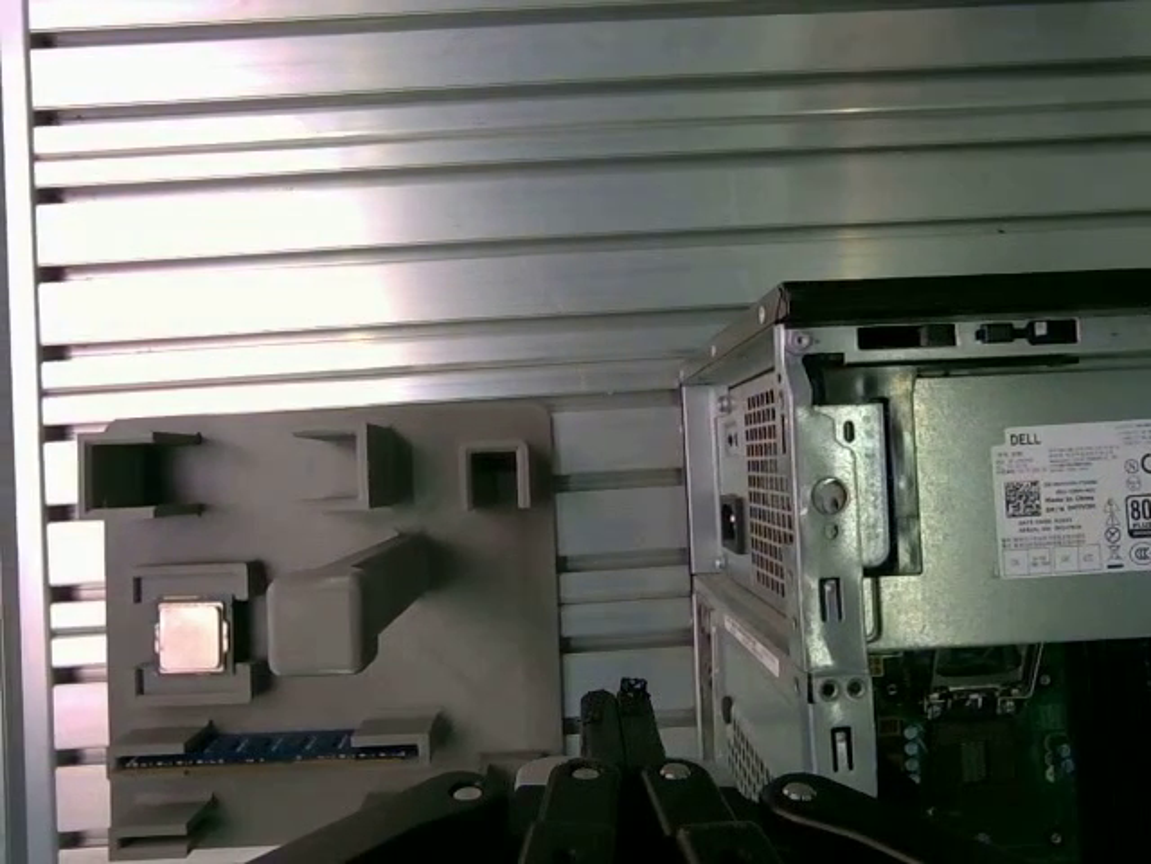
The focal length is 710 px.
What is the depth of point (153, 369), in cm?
35.5
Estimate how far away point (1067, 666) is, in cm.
33.9
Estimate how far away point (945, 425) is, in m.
0.20
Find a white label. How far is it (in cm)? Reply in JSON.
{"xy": [1072, 485], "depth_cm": 20.0}
